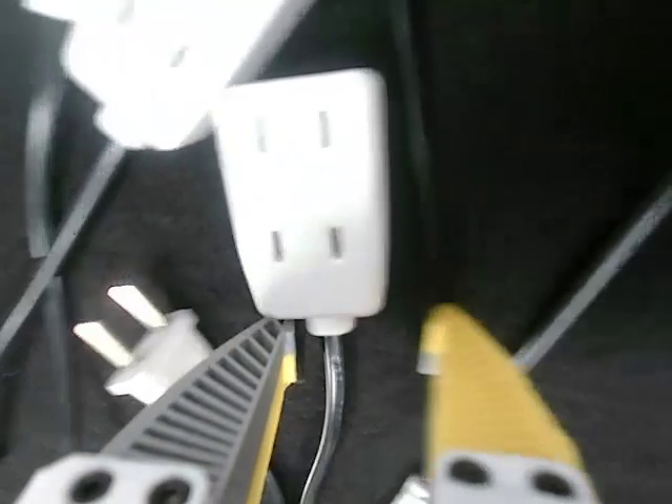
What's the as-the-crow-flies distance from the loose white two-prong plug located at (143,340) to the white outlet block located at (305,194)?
roughly 7.0 centimeters
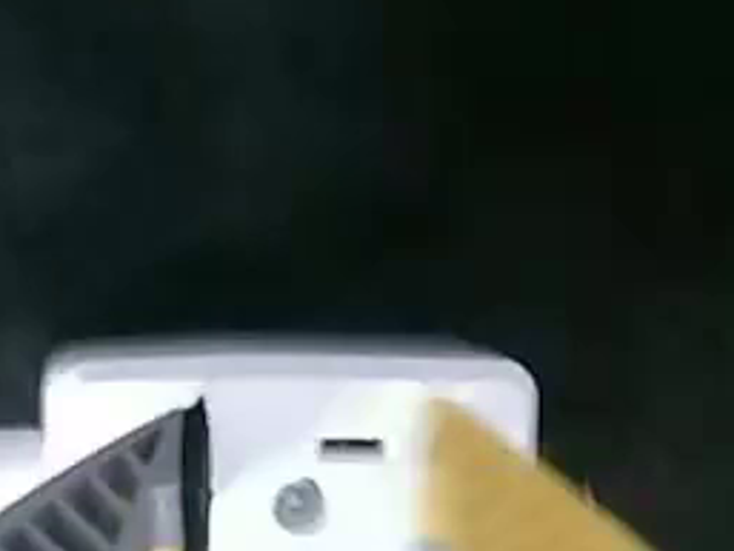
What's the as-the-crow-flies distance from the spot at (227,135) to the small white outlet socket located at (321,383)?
roughly 2.5 centimeters
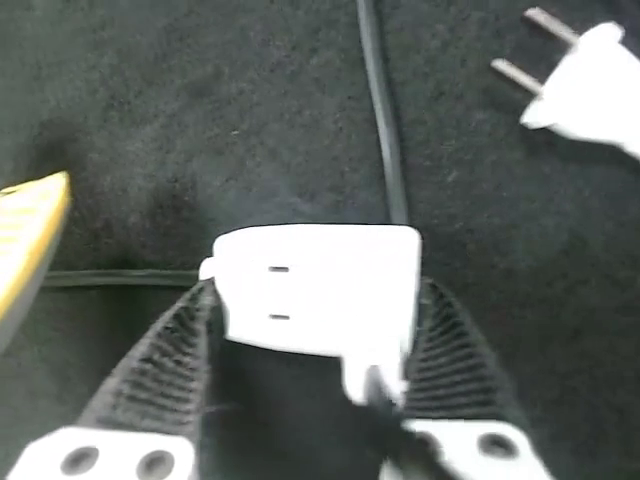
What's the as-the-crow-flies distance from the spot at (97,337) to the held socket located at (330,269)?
roughly 8.2 centimeters
